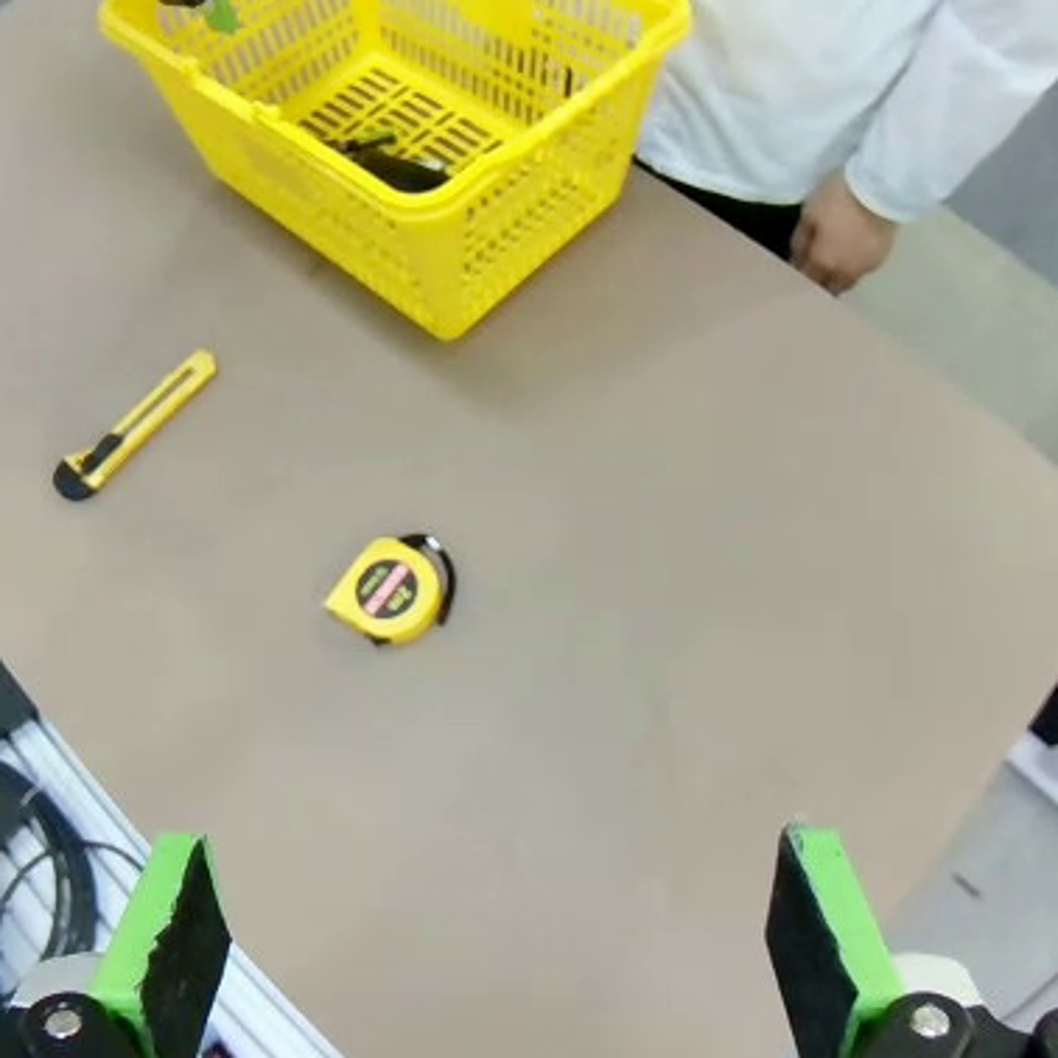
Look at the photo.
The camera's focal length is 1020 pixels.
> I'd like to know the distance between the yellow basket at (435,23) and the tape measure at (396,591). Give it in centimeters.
The distance is about 47.0 cm.
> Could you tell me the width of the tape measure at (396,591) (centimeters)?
Approximately 6.4 cm.
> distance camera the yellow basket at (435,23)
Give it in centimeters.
74.8 cm or so.
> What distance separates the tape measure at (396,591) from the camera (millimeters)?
The depth is 611 mm.
